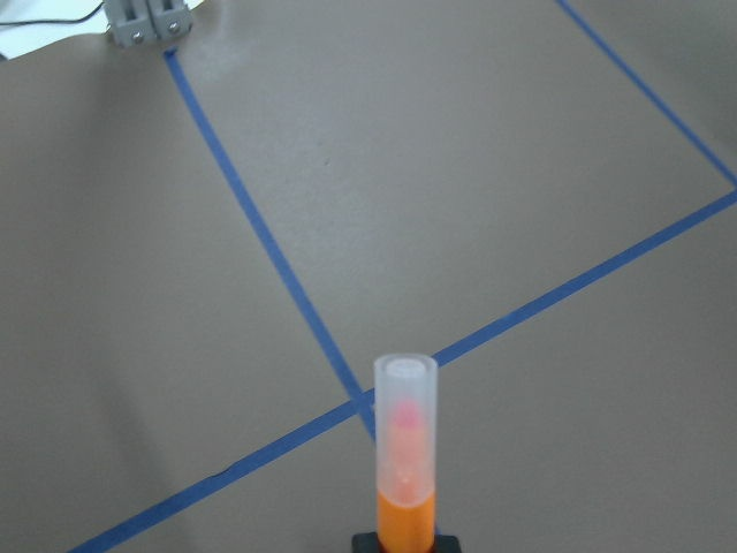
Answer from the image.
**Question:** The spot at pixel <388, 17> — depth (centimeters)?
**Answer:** The distance from the camera to the spot at pixel <388, 17> is 54.5 cm.

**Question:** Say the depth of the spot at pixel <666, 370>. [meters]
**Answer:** Along the camera's viewing axis, the spot at pixel <666, 370> is 0.392 m out.

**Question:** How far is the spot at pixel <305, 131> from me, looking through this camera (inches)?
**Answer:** From where the picture was taken, the spot at pixel <305, 131> is about 18.2 in away.

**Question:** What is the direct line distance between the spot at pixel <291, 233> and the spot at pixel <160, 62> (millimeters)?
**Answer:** A string stretched from the spot at pixel <291, 233> to the spot at pixel <160, 62> would measure 217 mm.

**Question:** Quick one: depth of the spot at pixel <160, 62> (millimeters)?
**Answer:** The spot at pixel <160, 62> appears at a camera distance of 483 mm.

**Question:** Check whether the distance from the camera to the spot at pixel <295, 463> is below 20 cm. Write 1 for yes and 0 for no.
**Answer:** 0

